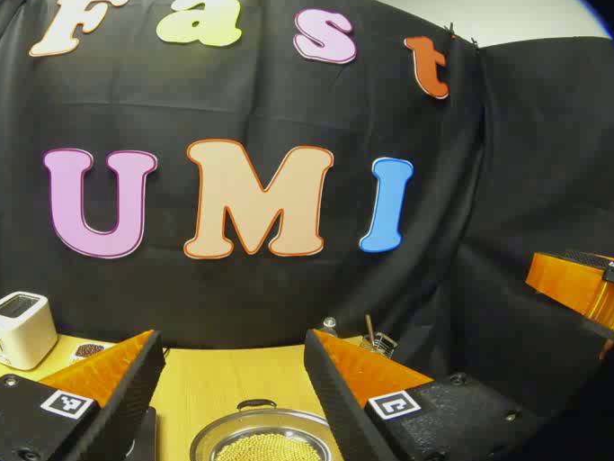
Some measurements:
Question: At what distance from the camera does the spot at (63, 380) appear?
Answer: Roughly 6.6 cm.

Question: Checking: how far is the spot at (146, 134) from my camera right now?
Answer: Around 51.4 cm.

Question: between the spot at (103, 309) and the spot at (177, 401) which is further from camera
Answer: It's the spot at (103, 309).

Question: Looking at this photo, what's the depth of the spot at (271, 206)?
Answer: 64.0 cm.

